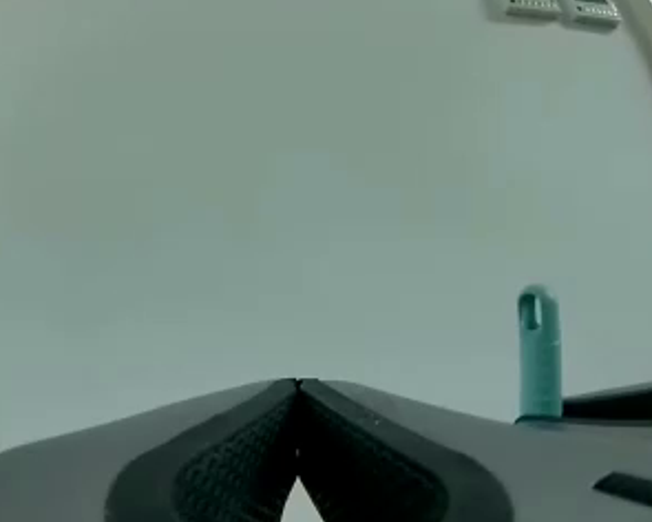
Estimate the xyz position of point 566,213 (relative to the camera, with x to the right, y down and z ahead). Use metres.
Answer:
(0.268, -0.046, 0.330)

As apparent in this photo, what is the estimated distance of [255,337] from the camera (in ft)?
1.097

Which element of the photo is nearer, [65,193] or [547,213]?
[547,213]

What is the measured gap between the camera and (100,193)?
0.372m

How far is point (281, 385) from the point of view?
10.4cm

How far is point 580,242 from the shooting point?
1.069 ft

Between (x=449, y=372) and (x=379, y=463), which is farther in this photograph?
(x=449, y=372)

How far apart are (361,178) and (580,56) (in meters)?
0.366

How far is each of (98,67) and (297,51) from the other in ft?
1.082

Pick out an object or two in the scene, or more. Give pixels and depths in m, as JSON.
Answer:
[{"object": "mop grip", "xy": [538, 352], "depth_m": 0.164}]

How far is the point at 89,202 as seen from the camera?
0.371 m

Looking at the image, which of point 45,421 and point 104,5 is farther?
point 104,5

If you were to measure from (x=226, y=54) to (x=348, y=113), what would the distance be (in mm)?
195

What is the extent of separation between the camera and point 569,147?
33.9 centimetres

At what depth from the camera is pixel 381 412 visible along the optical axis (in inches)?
3.40

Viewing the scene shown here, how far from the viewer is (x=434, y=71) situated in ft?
1.182

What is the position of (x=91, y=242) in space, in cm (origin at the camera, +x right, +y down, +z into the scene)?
(-29.5, -1.8, 36.3)

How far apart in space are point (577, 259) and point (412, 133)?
0.229 metres
